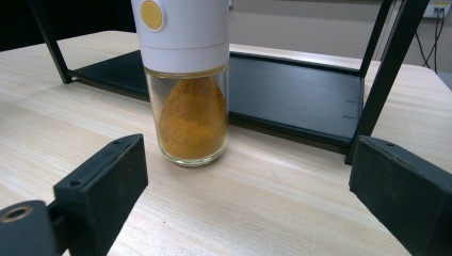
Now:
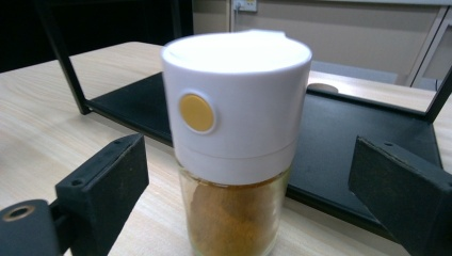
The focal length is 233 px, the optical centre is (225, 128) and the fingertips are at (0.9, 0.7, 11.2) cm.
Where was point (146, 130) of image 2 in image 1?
[124, 88]
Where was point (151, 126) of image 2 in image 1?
[129, 85]
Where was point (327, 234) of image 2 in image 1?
[269, 146]
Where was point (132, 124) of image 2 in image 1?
[111, 84]
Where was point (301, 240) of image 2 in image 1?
[248, 150]
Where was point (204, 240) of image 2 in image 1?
[169, 138]
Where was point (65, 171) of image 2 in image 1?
[54, 120]
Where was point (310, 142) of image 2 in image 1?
[264, 91]
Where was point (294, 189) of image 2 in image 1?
[244, 116]
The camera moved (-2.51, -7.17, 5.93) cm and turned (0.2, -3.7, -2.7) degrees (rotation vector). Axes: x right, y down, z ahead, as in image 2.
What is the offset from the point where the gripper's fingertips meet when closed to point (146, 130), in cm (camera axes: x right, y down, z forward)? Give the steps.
In image 1: (124, 88)
Lens distortion: small
Corrected for the turn = (124, 88) rotated by (-0.2, 3.7, 2.7) degrees = (143, 86)
Shift in y = 86 - 130 = -44 px
Pixels from centre = 86 - 128 = -42 px
Depth = (focal length * move down - pixels from centre * move ahead) / shift = (233 * (-7.17) - (-42) * 5.93) / (-44) = (-1670.61 - (-249.06)) / (-44) = -1421.55 / (-44) = 32.3 cm
Right of the camera = (x - centre x) * depth / focal length = (146 - 225) * 32.3 / 233 = -11.0 cm
Down from the camera = (y - centre y) * depth / focal length = (130 - 128) * 32.3 / 233 = 0.3 cm
From the fingertips = (right, down, depth) - fingertips = (-11.0, 0.3, 32.3) - (0.9, 0.7, 11.2) = (-11.9, -0.4, 21.1) cm
Between the fingers? no
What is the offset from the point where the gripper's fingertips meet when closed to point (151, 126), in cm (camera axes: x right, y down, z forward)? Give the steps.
In image 1: (129, 85)
Lens distortion: small
Corrected for the turn = (129, 85) rotated by (-0.2, 3.7, 2.7) degrees = (148, 83)
Shift in y = 83 - 126 = -43 px
Pixels from centre = 83 - 128 = -45 px
Depth = (focal length * move down - pixels from centre * move ahead) / shift = (233 * (-7.17) - (-45) * 5.93) / (-43) = (-1670.61 - (-266.85)) / (-43) = -1403.76 / (-43) = 32.6 cm
Right of the camera = (x - centre x) * depth / focal length = (151 - 225) * 32.6 / 233 = -10.4 cm
Down from the camera = (y - centre y) * depth / focal length = (126 - 128) * 32.6 / 233 = -0.3 cm
From the fingertips = (right, down, depth) - fingertips = (-10.4, -0.3, 32.6) - (0.9, 0.7, 11.2) = (-11.3, -1.0, 21.4) cm
Between the fingers? no
